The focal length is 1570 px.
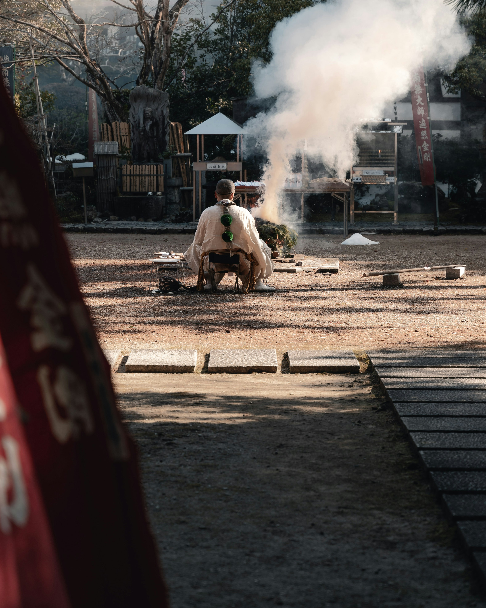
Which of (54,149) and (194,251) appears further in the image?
(54,149)

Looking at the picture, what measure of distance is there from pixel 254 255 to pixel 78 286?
48.7 feet

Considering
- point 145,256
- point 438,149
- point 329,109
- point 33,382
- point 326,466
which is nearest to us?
point 33,382

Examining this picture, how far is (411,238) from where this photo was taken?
30846 millimetres

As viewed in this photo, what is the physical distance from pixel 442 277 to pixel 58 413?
1818cm

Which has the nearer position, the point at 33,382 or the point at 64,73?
the point at 33,382

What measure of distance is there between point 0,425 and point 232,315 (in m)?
12.9

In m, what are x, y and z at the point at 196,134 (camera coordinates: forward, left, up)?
(38.28, 1.13, 4.12)

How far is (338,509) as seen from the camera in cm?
597

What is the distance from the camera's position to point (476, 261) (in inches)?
931

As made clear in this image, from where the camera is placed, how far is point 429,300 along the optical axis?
16884 millimetres

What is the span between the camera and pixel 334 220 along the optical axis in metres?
39.2

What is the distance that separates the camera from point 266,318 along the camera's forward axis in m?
14.9

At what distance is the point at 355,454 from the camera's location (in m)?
7.28

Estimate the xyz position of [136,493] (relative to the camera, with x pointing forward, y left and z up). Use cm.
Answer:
(248, 17, -30)

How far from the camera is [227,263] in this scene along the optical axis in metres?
17.5

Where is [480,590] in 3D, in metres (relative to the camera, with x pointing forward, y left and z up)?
(4.62, -0.70, -0.84)

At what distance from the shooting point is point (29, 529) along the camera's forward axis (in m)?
2.23

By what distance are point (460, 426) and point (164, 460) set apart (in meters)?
1.43

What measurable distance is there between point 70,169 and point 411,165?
975cm

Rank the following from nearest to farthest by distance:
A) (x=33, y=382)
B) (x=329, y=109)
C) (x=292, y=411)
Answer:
(x=33, y=382), (x=292, y=411), (x=329, y=109)

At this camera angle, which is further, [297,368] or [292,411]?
[297,368]

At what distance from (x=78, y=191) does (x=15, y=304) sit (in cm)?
4098
